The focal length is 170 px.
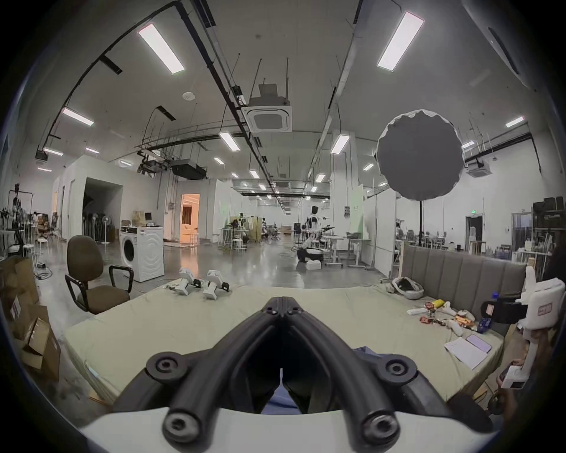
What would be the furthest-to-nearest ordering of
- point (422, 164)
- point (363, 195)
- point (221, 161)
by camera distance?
point (221, 161) → point (363, 195) → point (422, 164)

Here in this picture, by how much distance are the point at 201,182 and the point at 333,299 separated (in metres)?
7.88

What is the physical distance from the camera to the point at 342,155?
6410 millimetres

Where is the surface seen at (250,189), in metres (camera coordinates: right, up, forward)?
(-1.667, 1.901, 8.263)

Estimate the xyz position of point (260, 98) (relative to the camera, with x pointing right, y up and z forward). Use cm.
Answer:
(-48.0, 272.1, 282.7)

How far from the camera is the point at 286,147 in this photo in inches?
302.64

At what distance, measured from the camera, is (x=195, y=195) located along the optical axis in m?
7.13

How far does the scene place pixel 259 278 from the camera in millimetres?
3106

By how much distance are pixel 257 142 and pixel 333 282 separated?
23.537 ft

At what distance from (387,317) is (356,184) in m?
6.41

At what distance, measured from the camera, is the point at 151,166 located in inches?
222.07

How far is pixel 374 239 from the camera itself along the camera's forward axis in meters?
3.61

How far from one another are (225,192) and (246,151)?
222.7 centimetres

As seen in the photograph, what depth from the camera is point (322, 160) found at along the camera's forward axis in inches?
290.78

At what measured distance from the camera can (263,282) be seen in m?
2.89

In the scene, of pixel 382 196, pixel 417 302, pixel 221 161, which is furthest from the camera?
pixel 221 161

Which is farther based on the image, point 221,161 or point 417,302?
point 221,161

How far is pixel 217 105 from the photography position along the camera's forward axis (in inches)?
181.77

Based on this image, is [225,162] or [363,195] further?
[225,162]

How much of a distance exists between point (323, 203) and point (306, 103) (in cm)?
463.8

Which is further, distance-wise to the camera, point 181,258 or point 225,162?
point 225,162

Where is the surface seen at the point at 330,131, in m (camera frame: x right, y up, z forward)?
(2.010, 4.046, 6.152)

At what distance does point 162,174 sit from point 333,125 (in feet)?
26.20
